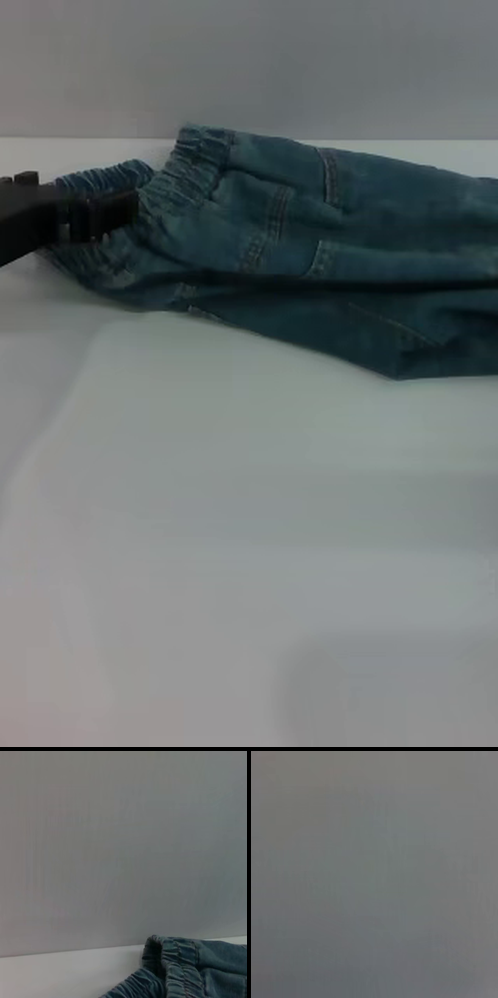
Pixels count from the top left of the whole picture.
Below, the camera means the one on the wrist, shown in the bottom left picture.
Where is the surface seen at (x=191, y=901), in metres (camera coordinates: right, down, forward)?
(0.080, 0.032, 0.377)

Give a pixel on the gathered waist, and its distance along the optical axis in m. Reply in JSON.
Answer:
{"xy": [176, 964], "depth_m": 0.290}

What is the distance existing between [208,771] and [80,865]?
150 mm

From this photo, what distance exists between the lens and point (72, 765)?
261mm

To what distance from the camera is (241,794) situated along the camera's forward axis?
32.2 centimetres

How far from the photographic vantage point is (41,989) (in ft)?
1.002

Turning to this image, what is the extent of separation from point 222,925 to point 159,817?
0.610 feet

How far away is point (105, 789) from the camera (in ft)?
0.916

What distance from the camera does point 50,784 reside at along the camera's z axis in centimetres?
26.3

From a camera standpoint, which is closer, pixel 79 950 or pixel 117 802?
pixel 117 802

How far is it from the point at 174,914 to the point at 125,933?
6.2cm

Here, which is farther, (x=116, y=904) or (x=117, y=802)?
(x=116, y=904)

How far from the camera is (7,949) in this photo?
1.099ft

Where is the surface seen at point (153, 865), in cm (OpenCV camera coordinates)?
(3.3, -1.0, 33.6)

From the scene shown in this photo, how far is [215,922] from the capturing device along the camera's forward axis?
408 mm

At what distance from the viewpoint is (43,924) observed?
1.092 feet

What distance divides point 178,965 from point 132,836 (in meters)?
0.130
